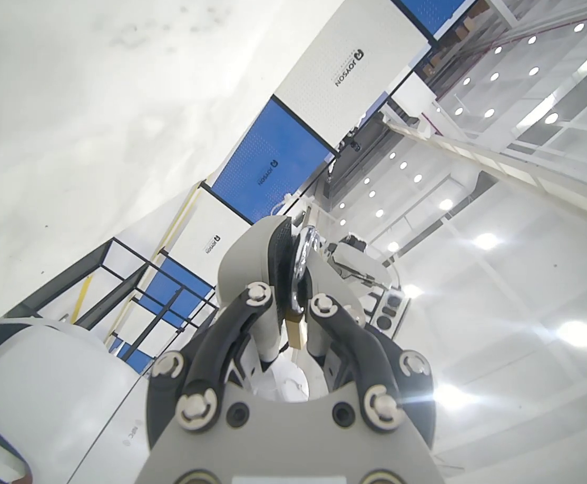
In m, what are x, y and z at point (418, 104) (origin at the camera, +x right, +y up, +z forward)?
(4.924, 5.440, 9.679)

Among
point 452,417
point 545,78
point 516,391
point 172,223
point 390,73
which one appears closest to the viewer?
point 390,73

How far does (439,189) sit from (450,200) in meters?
0.66

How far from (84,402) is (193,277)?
4.57 m

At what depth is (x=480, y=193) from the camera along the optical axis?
29.163 feet

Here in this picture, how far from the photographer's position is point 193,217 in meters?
4.11

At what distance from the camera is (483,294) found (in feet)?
24.27

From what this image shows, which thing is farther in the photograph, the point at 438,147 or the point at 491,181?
the point at 438,147

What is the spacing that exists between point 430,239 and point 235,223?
7944mm

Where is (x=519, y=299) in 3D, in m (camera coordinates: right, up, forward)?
(6.229, -1.602, 6.575)

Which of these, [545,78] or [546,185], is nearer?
[546,185]

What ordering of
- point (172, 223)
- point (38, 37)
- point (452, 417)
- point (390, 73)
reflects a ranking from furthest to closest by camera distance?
point (452, 417) > point (172, 223) > point (390, 73) > point (38, 37)

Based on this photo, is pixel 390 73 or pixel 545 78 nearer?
pixel 390 73

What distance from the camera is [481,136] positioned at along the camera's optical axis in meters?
8.78

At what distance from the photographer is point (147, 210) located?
44.0 centimetres

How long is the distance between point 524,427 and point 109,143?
345.97 inches

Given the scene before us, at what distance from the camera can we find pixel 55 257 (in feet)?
0.88

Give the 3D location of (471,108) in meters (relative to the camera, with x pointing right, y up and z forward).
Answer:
(7.236, 5.451, 9.777)

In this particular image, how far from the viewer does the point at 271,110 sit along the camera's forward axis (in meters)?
3.01

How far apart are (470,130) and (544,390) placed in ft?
29.01

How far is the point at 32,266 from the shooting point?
0.24m

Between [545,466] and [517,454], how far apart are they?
2.047ft

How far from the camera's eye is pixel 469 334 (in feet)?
23.43
